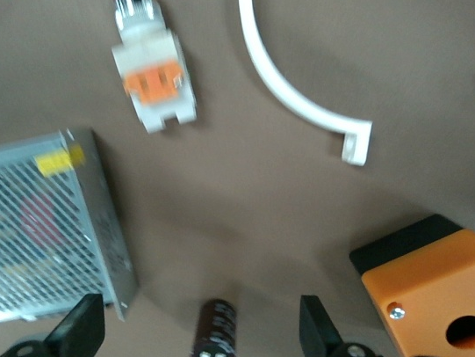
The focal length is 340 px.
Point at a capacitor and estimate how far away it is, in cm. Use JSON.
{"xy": [215, 337], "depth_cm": 22.1}
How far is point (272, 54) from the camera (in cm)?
21.5
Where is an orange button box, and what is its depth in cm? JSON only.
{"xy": [440, 297], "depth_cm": 18.4}
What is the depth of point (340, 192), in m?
0.236
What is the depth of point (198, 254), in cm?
25.3
